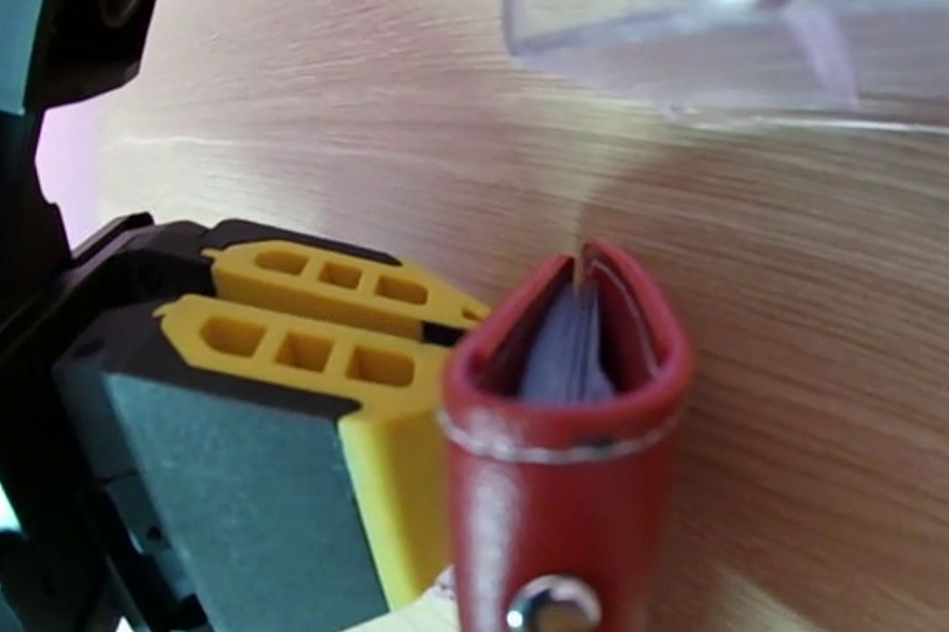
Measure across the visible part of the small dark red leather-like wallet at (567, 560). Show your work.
Physical size ≈ 1.5 cm
Endpoints: (453, 540), (651, 575)
Size in pixels = √((651 - 453)² + (575 - 540)²) = 201 px
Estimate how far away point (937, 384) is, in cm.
8.2
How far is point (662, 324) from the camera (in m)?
0.068
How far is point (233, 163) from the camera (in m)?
0.238
